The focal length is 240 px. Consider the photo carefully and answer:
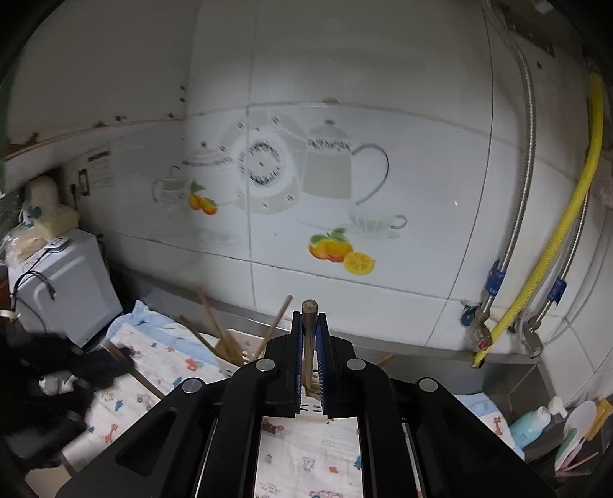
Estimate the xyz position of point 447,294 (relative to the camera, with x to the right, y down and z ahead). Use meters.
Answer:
(0.219, 0.052, 0.315)

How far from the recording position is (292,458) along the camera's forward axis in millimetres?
280

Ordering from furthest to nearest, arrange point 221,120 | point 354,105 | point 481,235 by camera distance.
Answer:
point 221,120
point 481,235
point 354,105

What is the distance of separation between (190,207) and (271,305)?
0.233 m

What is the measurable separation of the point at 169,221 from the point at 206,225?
0.331 feet

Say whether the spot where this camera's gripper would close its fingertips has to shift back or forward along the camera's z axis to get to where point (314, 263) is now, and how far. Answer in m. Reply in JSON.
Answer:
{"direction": "forward", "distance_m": 0.229}

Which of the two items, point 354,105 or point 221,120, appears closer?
point 354,105

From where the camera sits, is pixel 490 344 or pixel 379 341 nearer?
pixel 490 344

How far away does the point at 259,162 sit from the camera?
12.10 inches

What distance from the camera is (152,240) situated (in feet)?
1.482

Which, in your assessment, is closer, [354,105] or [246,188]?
[354,105]

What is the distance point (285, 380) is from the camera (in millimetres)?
75

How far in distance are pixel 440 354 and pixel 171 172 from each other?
0.588 metres

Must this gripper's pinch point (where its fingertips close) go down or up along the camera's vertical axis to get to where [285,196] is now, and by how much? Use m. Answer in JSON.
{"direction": "up", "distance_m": 0.126}

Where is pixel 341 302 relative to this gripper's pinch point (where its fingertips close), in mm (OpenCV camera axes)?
(58, 31, 248)

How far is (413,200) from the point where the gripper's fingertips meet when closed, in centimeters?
22.9

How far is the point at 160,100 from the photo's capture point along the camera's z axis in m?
0.238

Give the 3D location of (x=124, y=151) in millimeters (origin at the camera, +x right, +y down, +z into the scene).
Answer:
(-399, -240, 362)

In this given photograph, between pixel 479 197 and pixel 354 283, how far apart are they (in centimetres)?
22.5

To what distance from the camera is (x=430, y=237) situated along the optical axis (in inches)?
11.29

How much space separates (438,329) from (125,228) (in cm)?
72.5

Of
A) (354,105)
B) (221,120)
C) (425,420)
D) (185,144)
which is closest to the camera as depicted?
(425,420)

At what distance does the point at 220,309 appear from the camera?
43.9 centimetres

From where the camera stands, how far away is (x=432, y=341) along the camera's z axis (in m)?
0.362

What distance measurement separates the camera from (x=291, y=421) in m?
0.343

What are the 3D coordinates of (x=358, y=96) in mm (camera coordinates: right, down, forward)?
(64, -200, 232)

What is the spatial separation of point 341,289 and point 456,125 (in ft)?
0.955
